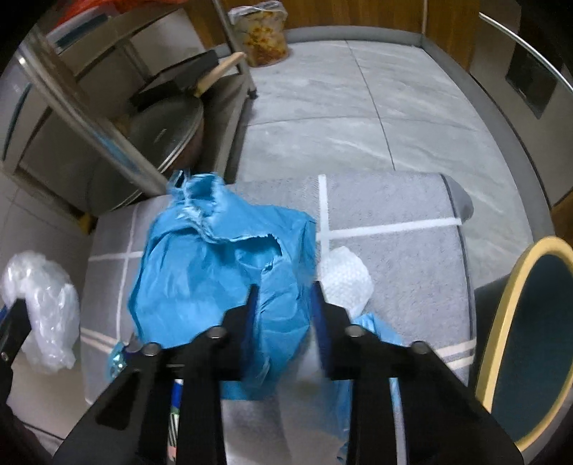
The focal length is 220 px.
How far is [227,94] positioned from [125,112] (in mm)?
357

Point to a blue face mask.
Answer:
(380, 333)

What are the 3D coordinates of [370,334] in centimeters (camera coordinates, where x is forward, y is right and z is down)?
(7.6, 3.2, 3.8)

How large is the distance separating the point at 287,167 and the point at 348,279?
39.7 centimetres

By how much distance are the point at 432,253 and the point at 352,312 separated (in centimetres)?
8.9

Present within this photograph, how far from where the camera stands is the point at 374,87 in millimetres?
587

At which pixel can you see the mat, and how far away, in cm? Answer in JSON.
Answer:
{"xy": [401, 250], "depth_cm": 17.2}

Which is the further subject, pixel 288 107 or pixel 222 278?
pixel 288 107

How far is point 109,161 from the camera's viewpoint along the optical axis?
0.182 metres

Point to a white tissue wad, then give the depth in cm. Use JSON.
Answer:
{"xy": [346, 275], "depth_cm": 17.5}

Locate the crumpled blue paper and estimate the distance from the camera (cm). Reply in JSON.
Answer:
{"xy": [215, 272], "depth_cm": 13.5}

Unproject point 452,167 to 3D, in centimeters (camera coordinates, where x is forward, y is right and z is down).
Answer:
(43.1, 42.6, -17.8)

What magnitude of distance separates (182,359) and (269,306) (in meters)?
0.049

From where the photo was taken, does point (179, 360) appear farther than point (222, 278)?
No

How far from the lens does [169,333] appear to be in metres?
0.114

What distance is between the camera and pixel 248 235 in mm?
134

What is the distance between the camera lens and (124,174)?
0.206m

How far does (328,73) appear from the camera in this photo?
65.8 cm

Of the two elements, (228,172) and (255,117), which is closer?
(228,172)

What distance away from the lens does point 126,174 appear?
0.685 feet

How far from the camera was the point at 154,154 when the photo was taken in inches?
11.48
